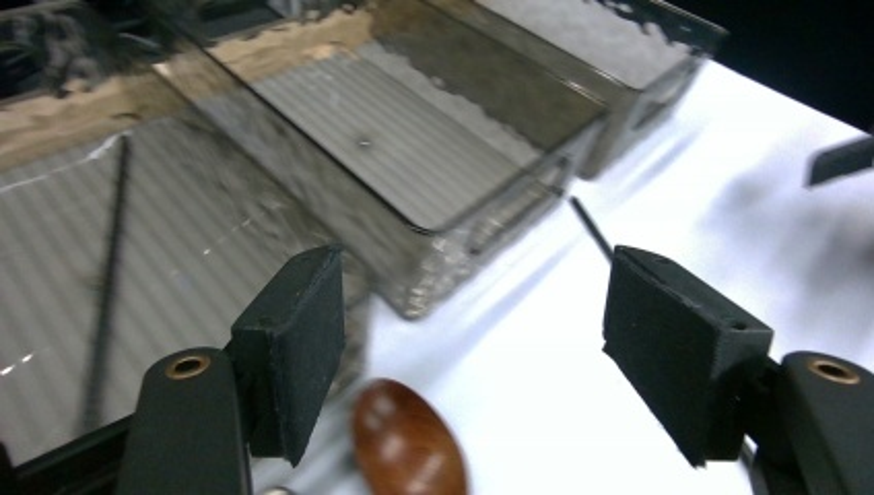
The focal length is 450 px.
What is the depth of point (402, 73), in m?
0.367
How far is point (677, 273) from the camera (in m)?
0.085
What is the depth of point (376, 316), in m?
0.243
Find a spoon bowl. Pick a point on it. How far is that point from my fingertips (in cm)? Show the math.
Where the fingertips would meet: pixel (475, 277), depth ~ 11.4 cm
Spoon bowl: pixel (407, 442), depth ~ 19.0 cm
Ahead = object depth - fingertip depth = 19.0 - 11.4 = 7.6 cm
Right of the fingertips ~ -2.2 cm
Down from the fingertips ~ 7.5 cm
Straight-line distance = sqrt(ahead**2 + right**2 + down**2) = sqrt(7.6**2 + (-2.2)**2 + 7.5**2) = 10.9 cm
